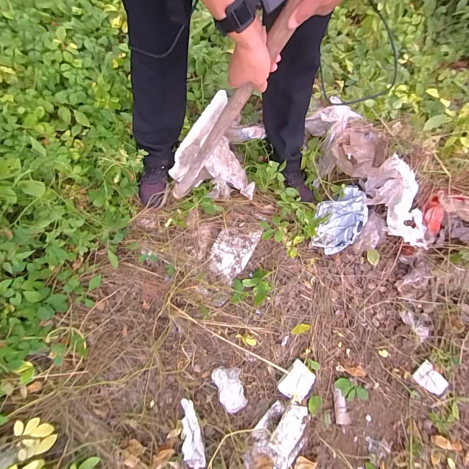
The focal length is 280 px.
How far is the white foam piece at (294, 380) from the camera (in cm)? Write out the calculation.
Edge pixels: (306, 366), (283, 395)
Physical span ~ 10.9 cm
Span in the image = sqrt((306 - 283)**2 + (395 - 366)**2) = 37 px
Distance from the camera = focal length * physical span / span in the image = 280 * 10.9 / 37 = 82.5 cm
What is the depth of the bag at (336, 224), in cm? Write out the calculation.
Edge pixels: (344, 187), (344, 248)
Physical span ~ 18.8 cm
Span in the image = 248 - 187 = 61 px
Distance from the camera = focal length * physical span / span in the image = 280 * 18.8 / 61 = 86.3 cm
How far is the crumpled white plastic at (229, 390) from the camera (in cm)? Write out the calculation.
Edge pixels: (222, 366), (233, 413)
Physical span ~ 14.0 cm
Span in the image = sqrt((233 - 222)**2 + (413 - 366)**2) = 48 px
Distance from the camera = focal length * physical span / span in the image = 280 * 14.0 / 48 = 81.7 cm
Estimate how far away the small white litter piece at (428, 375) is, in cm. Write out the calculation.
Edge pixels: (418, 367), (443, 393)
Physical span ~ 10.6 cm
Span in the image = sqrt((443 - 418)**2 + (393 - 367)**2) = 36 px
Distance from the camera = focal length * physical span / span in the image = 280 * 10.6 / 36 = 82.4 cm
